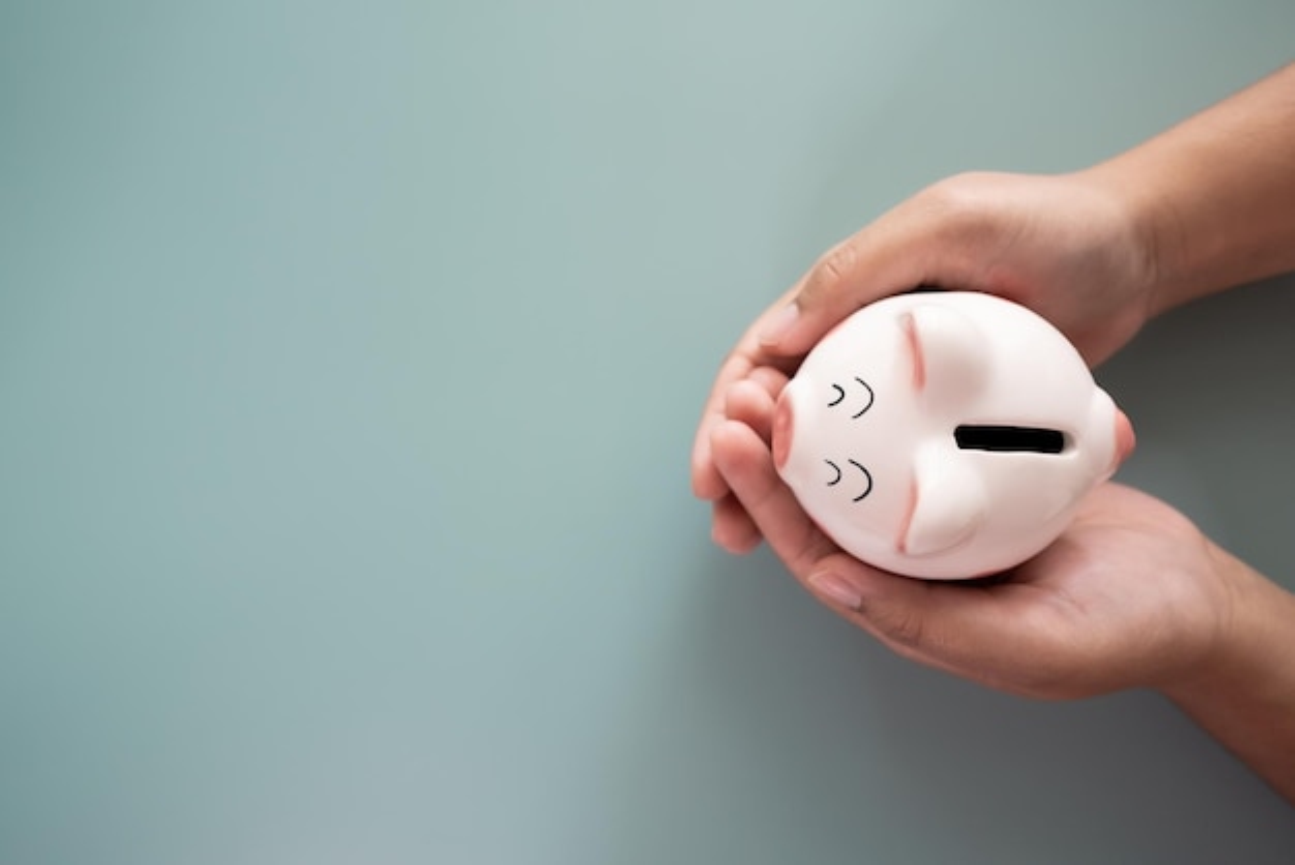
The piggy bank @ (946, 433) has a width of 0.091 m.
The piggy bank @ (946, 433) sits 0.345 m from the camera.
